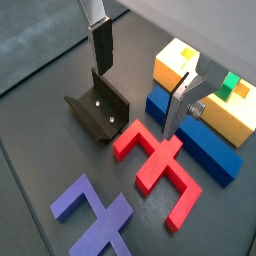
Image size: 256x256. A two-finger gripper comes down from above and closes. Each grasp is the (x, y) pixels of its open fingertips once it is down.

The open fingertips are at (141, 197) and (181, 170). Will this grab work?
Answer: Yes

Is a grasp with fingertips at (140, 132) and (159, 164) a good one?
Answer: No

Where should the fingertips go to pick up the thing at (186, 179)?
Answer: [[141, 157], [161, 193]]

